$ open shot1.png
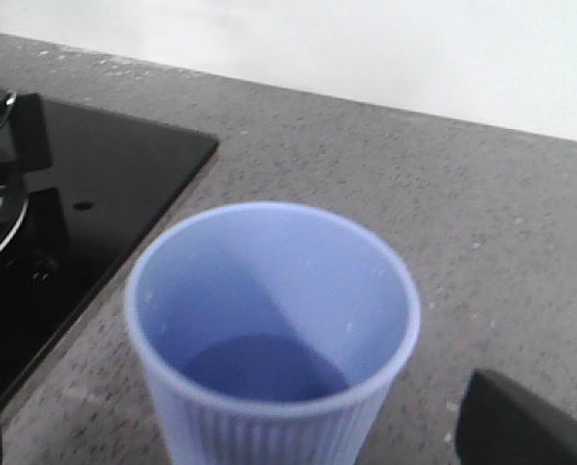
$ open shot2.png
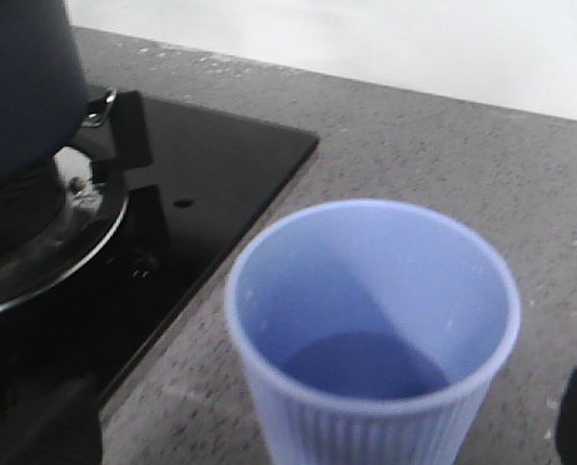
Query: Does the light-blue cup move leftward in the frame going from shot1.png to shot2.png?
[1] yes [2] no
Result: 2
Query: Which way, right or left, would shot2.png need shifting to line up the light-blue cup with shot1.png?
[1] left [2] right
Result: 1
